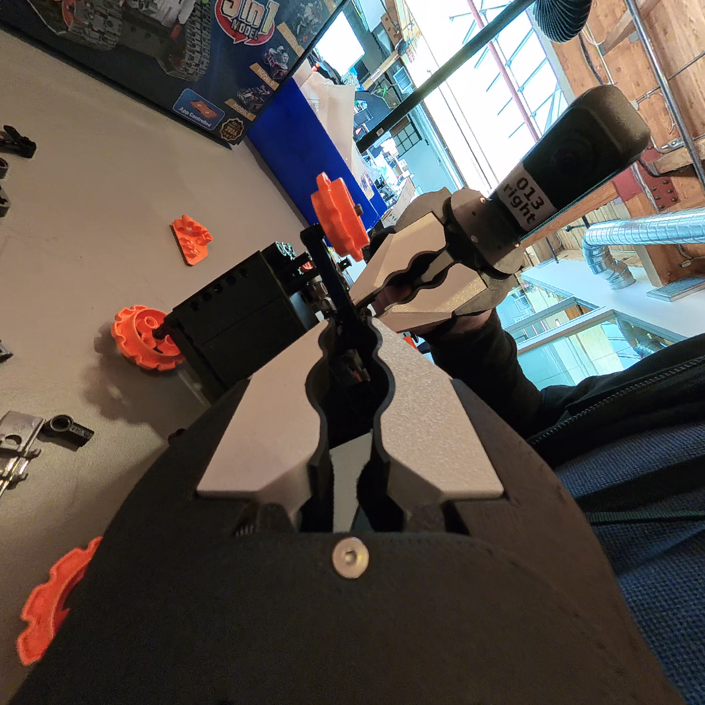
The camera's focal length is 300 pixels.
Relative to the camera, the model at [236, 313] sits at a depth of 14.0 cm.
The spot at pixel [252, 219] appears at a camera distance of 34.4 cm.
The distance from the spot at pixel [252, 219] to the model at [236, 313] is 25.2 cm.
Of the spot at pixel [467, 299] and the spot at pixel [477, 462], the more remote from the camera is the spot at pixel [467, 299].
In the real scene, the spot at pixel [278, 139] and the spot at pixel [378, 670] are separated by 54.6 cm, point to point.
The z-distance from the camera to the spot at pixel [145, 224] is 21.3 cm.
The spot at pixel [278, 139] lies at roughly 43.7 cm from the camera.
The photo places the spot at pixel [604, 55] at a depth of 288.7 cm.
